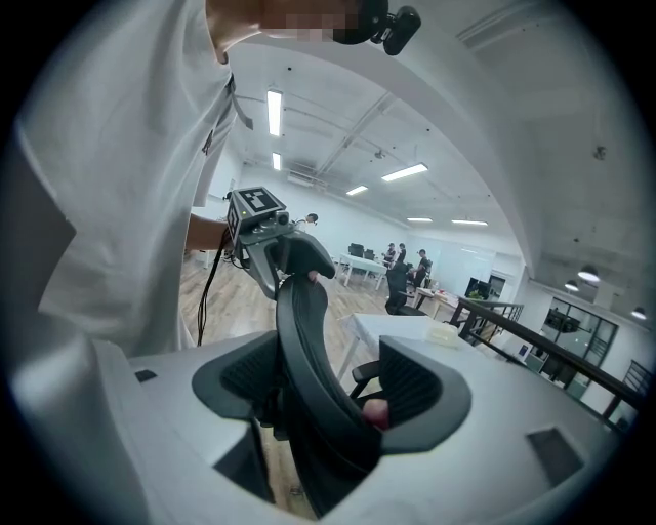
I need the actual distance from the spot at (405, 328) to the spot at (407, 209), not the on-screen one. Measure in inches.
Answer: 248.7 inches
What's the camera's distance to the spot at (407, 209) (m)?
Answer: 5.946 meters
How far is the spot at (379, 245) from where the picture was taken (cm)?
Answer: 594.8 centimeters
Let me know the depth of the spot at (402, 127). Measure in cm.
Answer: 223.4 centimeters
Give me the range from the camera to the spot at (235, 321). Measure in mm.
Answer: 1571 millimeters
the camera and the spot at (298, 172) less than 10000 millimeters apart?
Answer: yes
